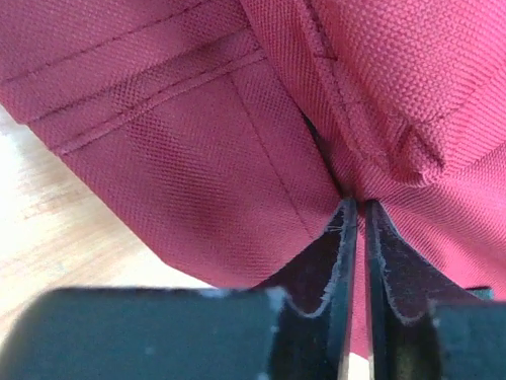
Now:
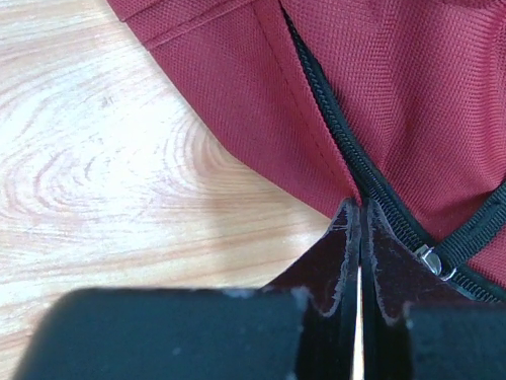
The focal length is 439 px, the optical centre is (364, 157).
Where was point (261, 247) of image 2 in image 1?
out of view
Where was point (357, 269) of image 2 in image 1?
on the gripper
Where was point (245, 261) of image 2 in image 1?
out of view
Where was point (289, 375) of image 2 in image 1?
on the gripper
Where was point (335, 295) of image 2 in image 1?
on the gripper
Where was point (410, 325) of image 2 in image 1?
on the gripper
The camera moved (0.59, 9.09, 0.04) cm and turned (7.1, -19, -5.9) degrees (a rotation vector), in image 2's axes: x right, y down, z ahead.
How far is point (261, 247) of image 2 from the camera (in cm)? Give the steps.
Same point in image 1: out of view, so can't triangulate
Depth by eye ~ 17.5 cm
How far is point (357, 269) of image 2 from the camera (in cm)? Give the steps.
Same point in image 1: it moves with the camera, so can't triangulate
Depth by eye ~ 9.5 cm
